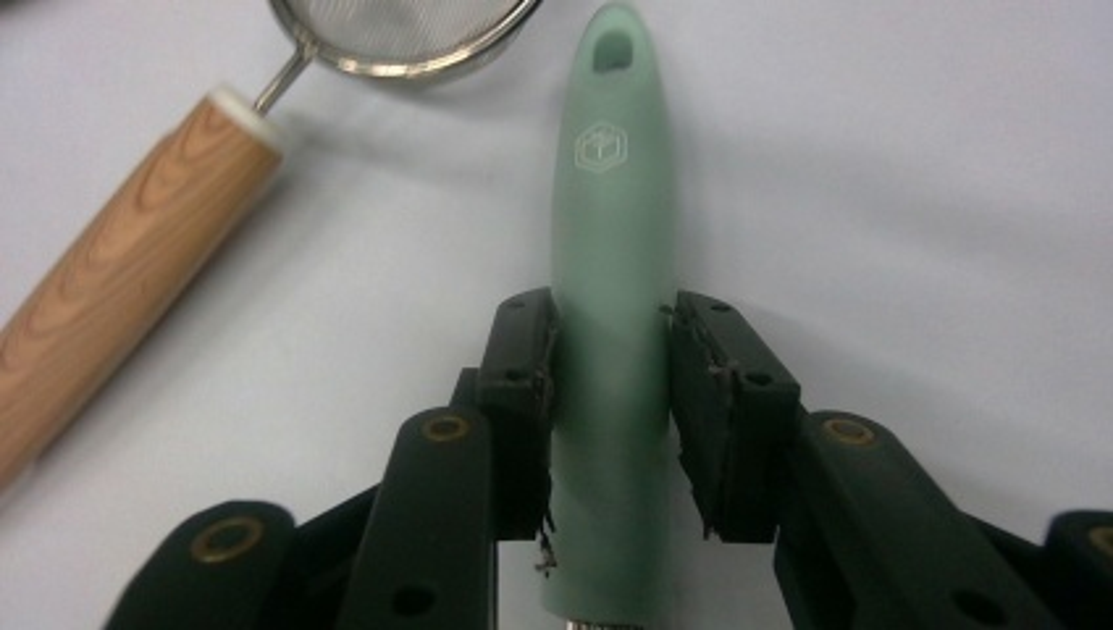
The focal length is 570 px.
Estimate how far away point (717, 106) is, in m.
0.14
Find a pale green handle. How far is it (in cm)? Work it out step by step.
Pixel: (612, 190)
Edges: (563, 313), (666, 316)
Size in the image = sqrt((666 - 563)^2 + (316 - 313)^2) = 103 px
Real size ≈ 1.8 cm
Distance = focal length * real size / size in the image = 570 * 1.8 / 103 = 10.0 cm
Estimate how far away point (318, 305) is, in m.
0.14
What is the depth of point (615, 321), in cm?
9.7
